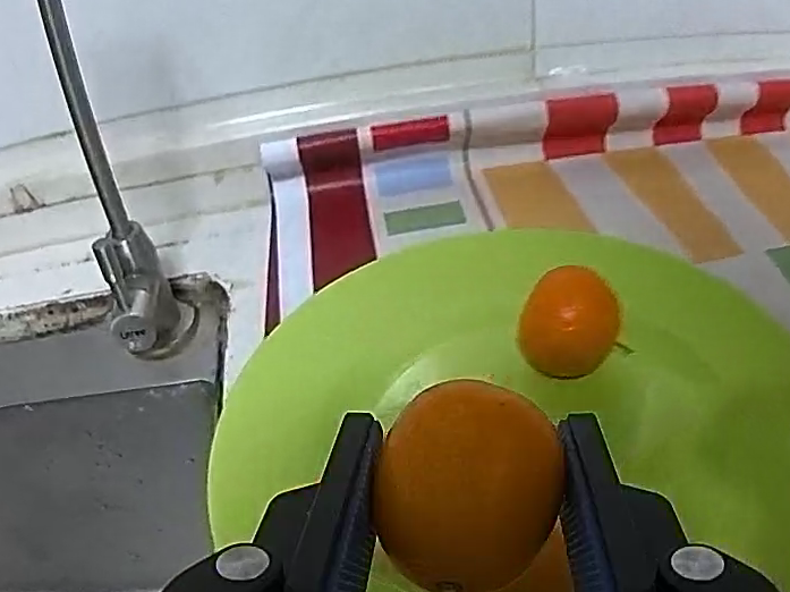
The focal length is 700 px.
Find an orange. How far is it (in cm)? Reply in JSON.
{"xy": [468, 487], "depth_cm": 9.6}
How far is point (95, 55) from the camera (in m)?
0.324
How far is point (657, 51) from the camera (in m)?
0.400
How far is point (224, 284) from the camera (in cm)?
33.3
